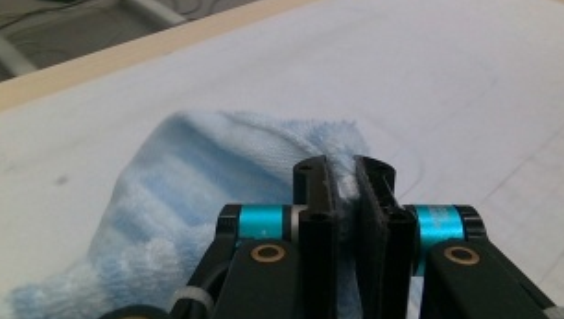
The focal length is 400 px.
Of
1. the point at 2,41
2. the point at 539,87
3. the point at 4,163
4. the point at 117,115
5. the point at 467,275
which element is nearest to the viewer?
the point at 467,275

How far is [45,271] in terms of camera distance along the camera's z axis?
0.641 feet

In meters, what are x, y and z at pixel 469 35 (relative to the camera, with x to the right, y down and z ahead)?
(0.180, -0.119, 0.378)

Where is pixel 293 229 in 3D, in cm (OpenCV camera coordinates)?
(0.3, 1.5, 8.4)

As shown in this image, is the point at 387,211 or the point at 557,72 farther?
the point at 557,72

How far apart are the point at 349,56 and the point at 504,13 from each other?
204 mm

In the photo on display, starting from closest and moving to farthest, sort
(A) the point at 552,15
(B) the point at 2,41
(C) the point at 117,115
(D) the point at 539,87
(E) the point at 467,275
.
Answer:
(E) the point at 467,275, (C) the point at 117,115, (D) the point at 539,87, (A) the point at 552,15, (B) the point at 2,41

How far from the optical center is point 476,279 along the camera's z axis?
0.204ft

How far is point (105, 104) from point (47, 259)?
0.127 meters

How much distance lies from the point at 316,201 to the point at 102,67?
0.300 metres

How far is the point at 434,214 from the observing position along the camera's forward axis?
0.085 meters

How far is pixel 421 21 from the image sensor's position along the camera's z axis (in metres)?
0.399

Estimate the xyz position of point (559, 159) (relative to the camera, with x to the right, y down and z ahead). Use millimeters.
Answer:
(184, 0, 255)

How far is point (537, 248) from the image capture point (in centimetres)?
20.5

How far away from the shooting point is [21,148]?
25.8 centimetres

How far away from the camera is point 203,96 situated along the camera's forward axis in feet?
0.978

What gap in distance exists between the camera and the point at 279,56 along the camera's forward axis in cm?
34.2

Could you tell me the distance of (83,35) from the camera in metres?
1.605

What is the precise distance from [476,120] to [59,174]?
0.914ft

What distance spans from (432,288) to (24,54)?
176.7cm

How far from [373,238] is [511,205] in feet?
0.603

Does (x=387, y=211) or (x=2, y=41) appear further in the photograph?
(x=2, y=41)
